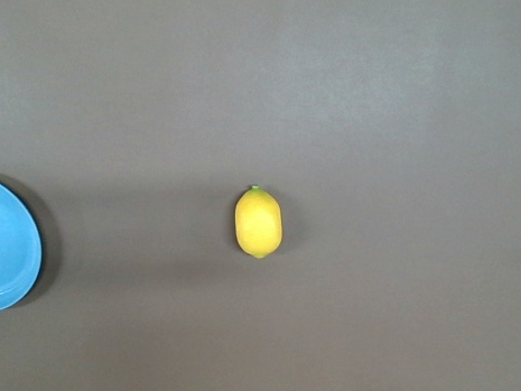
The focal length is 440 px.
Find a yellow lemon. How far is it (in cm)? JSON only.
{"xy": [258, 213], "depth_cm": 53.5}
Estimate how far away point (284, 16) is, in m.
0.527
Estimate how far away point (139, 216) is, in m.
0.592
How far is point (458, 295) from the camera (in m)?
0.613
